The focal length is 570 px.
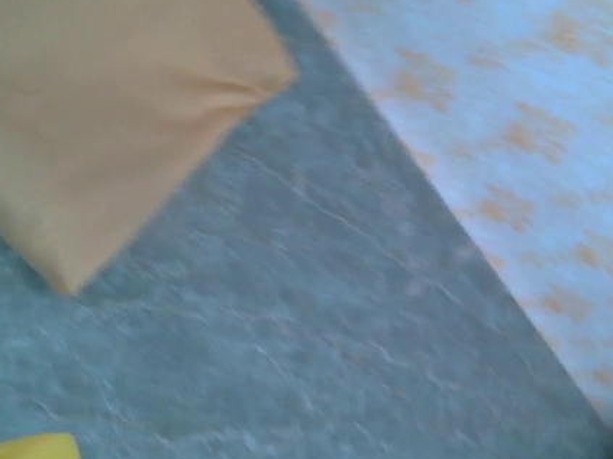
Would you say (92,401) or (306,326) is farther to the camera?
(306,326)

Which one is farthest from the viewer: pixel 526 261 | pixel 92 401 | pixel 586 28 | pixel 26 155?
pixel 526 261

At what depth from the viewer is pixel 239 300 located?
0.346m

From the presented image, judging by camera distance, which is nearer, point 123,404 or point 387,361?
point 123,404

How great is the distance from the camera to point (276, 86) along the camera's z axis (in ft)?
1.073

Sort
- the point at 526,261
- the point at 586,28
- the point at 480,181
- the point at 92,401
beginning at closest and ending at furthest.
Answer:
the point at 92,401 < the point at 586,28 < the point at 480,181 < the point at 526,261

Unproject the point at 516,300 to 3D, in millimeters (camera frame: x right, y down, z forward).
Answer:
(210, 71, 553)

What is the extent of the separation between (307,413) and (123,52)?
242mm

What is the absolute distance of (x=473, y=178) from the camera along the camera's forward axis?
471mm

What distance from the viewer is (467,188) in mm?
483

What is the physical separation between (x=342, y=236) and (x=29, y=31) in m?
0.229

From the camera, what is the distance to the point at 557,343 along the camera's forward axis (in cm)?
59.2

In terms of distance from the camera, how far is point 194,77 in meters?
0.300

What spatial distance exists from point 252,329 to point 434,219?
201mm

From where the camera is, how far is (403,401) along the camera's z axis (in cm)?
43.4

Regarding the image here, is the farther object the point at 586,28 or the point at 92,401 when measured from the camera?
the point at 586,28

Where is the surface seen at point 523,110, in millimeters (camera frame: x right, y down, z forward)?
(155, -85, 395)

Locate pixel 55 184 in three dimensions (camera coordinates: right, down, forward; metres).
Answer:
(-0.107, -0.019, 0.253)

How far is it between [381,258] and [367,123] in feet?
0.336

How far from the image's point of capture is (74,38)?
0.859 feet

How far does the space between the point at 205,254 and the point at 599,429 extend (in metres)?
0.576

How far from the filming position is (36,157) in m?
0.248

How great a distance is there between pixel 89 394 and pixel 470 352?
329 mm
